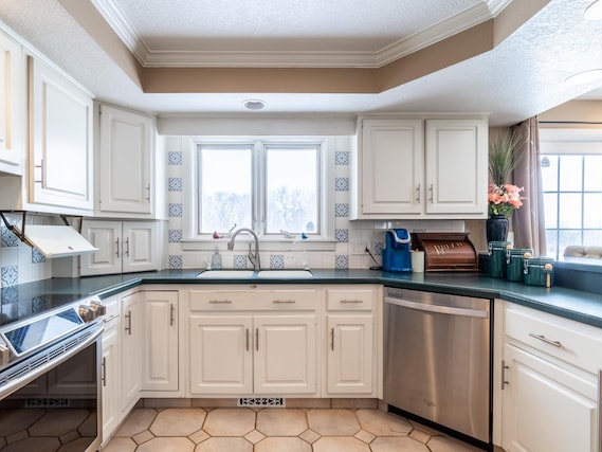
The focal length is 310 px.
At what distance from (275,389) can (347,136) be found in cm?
193

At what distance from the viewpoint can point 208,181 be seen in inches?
107

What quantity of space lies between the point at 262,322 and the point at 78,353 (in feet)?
3.33

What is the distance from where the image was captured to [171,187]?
102 inches

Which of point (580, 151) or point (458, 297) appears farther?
point (580, 151)

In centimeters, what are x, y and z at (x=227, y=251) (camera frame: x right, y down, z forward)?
(-61, 21, 260)

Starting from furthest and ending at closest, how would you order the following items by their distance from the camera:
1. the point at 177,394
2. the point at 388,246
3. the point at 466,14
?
the point at 388,246 → the point at 177,394 → the point at 466,14

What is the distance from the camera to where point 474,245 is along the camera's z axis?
2.77m

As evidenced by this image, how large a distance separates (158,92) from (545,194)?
10.4 ft

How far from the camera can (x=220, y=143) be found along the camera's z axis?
2.69 m

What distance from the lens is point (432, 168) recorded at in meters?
2.39

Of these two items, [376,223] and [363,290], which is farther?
[376,223]

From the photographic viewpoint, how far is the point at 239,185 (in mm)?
2734

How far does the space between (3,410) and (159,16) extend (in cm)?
184

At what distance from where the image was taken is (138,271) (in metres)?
2.33

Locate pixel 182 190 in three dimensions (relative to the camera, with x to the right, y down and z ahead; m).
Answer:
(-1.00, -0.30, 2.60)

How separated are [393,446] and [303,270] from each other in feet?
4.20

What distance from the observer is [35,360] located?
1113 millimetres

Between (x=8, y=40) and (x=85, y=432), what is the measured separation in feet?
5.87

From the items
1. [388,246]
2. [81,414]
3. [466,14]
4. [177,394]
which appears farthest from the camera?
[388,246]

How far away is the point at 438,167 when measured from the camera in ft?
7.86

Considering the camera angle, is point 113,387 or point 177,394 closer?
point 113,387

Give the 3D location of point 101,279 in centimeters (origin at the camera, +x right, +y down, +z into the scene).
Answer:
(-130, 35, 198)
